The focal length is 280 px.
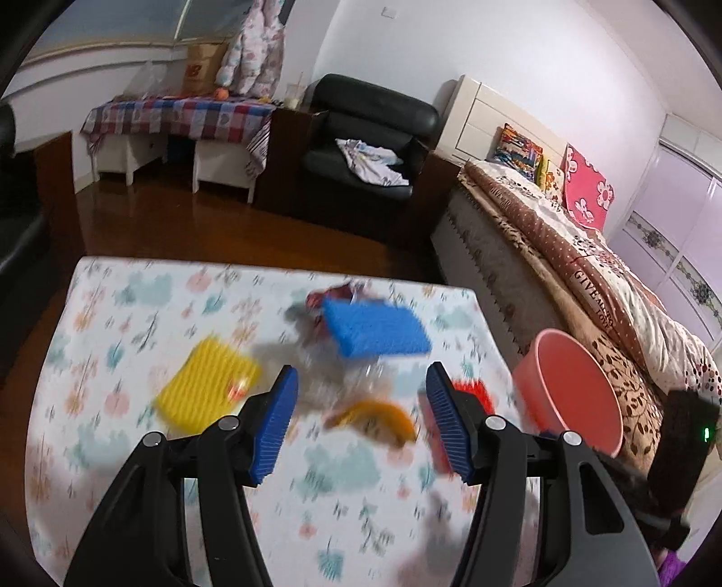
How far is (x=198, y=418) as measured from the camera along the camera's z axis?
0.156 meters

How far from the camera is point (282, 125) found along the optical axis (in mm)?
1024

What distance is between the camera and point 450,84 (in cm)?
140.5

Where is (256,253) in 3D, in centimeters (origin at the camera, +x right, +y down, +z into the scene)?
(-43.7, -18.3, 107.9)

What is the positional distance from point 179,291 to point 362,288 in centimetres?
18.2

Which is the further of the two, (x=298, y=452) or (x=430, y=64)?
(x=430, y=64)

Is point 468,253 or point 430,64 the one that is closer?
point 468,253

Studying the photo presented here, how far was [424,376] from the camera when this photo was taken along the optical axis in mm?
266

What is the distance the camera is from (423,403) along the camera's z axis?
24.2 cm

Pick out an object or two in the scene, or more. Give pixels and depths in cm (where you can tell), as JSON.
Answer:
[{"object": "bucket", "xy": [568, 388], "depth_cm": 36.8}, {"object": "yellow net", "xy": [205, 390]}, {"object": "orange peel", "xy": [390, 410], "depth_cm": 19.6}, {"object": "blue net", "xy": [377, 329]}, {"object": "bed", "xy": [563, 252], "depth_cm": 63.3}, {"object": "black armchair", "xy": [365, 135], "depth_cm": 142.0}]

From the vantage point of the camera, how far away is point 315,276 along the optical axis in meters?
0.306

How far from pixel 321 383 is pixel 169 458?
0.443ft

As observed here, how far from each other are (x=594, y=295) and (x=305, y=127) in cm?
122.4

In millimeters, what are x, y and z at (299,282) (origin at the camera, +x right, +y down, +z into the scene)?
(-67, -16, 293)

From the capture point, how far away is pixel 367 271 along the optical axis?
121.8cm

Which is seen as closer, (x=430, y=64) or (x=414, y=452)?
(x=414, y=452)

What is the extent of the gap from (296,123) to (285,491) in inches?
50.07

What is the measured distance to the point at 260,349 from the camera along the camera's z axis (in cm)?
22.8
